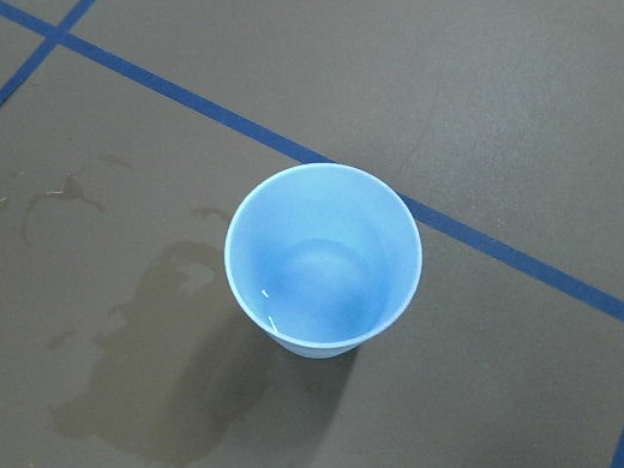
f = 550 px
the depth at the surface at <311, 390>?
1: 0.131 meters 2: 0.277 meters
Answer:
2: 0.277 meters
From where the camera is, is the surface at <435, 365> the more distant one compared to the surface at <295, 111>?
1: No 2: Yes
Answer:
1: No
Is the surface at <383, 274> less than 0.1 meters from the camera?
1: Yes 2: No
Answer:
2: No
